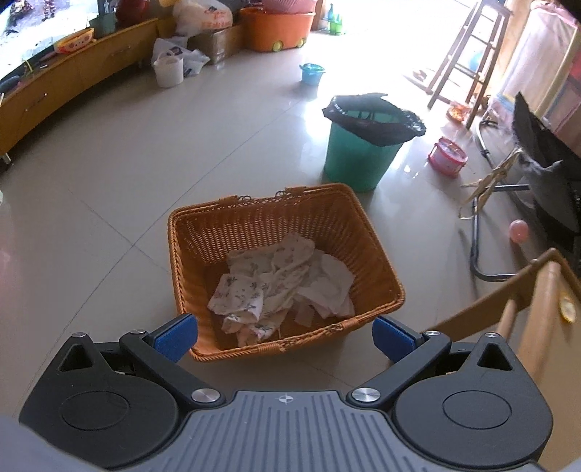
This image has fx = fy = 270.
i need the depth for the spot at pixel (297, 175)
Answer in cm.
About 85.9 cm

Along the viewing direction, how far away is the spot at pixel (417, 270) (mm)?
About 720 mm

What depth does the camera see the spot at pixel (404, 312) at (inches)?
About 25.6 in

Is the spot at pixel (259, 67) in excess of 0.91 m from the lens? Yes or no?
Yes

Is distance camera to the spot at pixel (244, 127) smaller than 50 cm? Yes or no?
No

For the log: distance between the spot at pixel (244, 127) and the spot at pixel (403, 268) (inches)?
About 30.1 in

